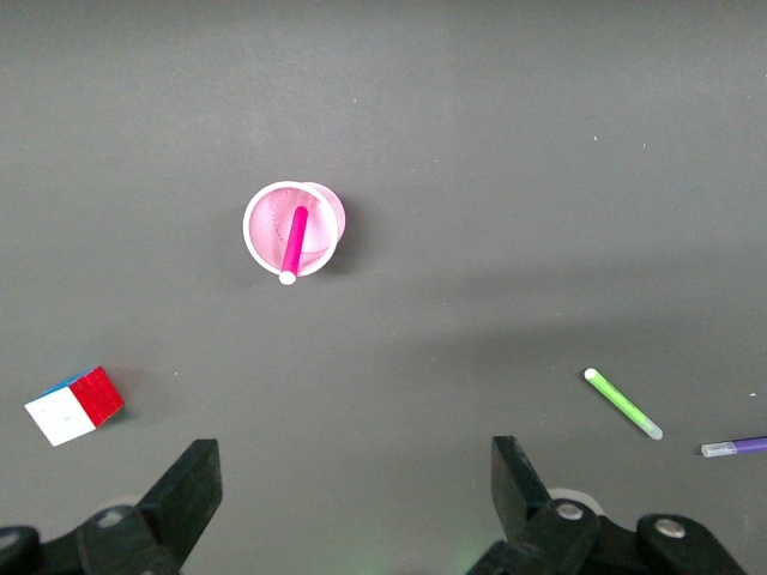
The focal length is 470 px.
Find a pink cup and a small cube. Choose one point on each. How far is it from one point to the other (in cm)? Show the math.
Pink cup: pixel (270, 212), depth ≈ 48.7 cm
Small cube: pixel (76, 406), depth ≈ 53.2 cm
Gap across the image ≈ 32.1 cm
Depth gap = 53.2 - 48.7 = 4.5 cm
Total distance = √(gap across the image² + depth gap²) = √(32.1² + 4.5²) = 32.4 cm
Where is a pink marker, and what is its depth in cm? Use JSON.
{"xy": [289, 272], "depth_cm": 43.0}
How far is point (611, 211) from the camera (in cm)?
52.4
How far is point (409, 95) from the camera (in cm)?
49.8
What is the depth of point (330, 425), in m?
0.598
